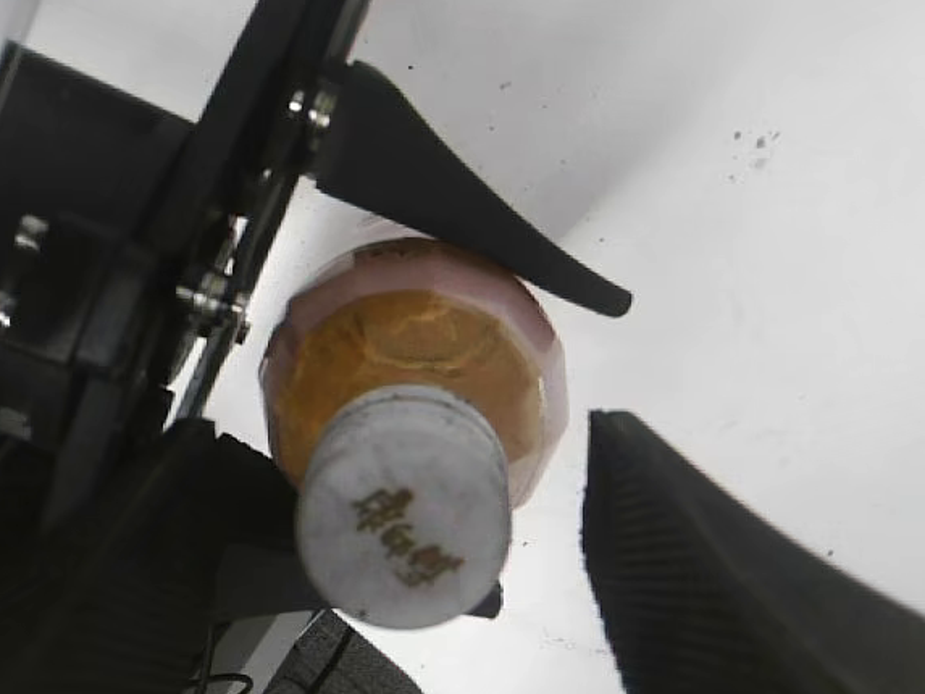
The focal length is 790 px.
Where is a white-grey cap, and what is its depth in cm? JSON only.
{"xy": [402, 510], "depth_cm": 10.1}
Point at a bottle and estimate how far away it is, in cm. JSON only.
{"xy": [405, 339], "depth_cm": 13.5}
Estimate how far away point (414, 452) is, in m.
0.10
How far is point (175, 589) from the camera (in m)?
0.10
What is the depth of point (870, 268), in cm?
31.5
